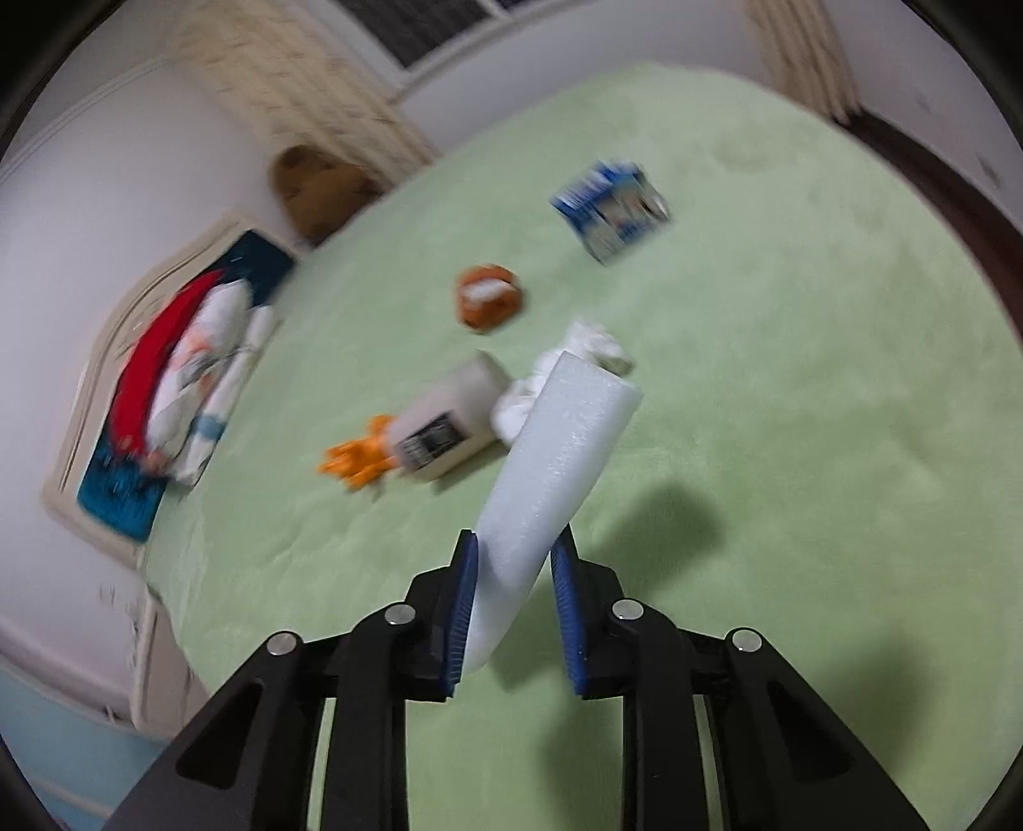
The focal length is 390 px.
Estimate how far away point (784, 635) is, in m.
0.098
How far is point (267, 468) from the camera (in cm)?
47.1
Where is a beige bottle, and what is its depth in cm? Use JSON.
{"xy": [448, 419], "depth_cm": 21.0}
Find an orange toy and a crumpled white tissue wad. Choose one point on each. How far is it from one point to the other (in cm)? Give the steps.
Orange toy: at (355, 458), depth ~ 27.4 cm
Crumpled white tissue wad: at (592, 342), depth ~ 19.6 cm
Gap in the image plane ~ 16.9 cm
Depth gap = 27.4 - 19.6 = 7.8 cm
Straight-line distance = sqrt(gap in the image plane**2 + depth gap**2) = sqrt(16.9**2 + 7.8**2) = 18.6 cm
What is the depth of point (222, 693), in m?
0.047
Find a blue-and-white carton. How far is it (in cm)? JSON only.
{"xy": [611, 215], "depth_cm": 25.3}
